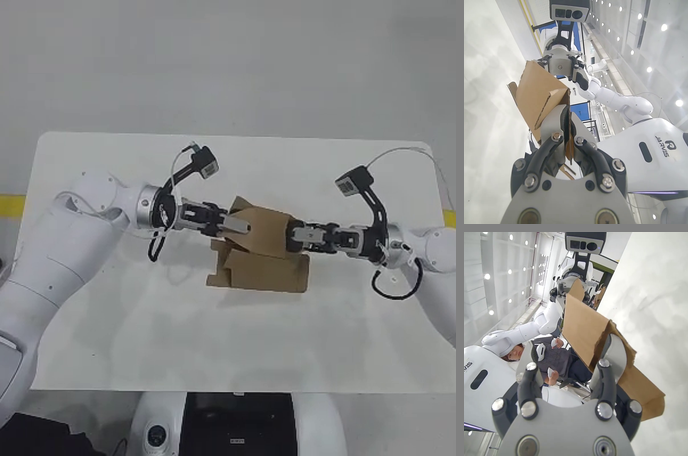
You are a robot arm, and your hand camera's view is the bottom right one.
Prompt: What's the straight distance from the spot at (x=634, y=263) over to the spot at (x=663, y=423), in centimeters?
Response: 51.1cm

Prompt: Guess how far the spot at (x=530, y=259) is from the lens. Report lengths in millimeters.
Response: 5520mm

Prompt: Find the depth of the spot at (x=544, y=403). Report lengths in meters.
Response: 0.062m

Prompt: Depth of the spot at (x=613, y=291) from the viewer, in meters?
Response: 0.503m

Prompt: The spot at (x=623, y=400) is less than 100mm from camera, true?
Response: yes

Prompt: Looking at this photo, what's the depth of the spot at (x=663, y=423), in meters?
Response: 0.186m

